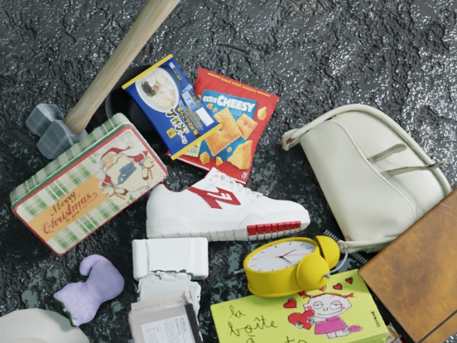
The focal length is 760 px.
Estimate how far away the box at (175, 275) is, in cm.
107.1
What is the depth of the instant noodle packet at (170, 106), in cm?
110.4
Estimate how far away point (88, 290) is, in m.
1.08
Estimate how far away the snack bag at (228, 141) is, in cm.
114.9
